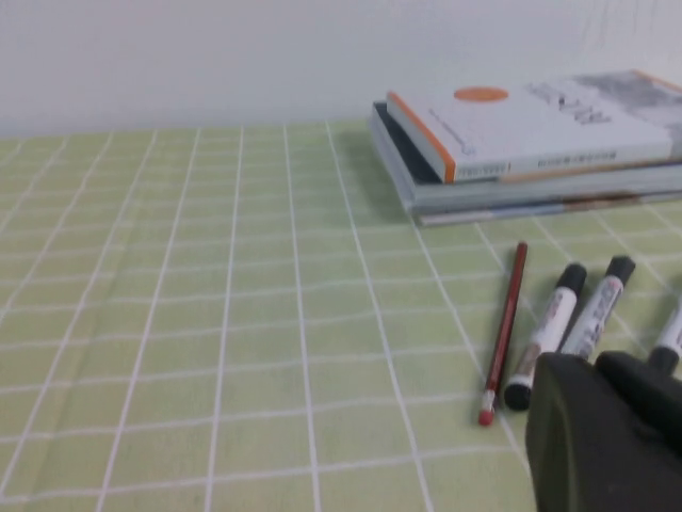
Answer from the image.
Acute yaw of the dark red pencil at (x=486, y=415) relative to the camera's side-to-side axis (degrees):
71
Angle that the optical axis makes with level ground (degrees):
30
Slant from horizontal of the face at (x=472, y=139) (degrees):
1
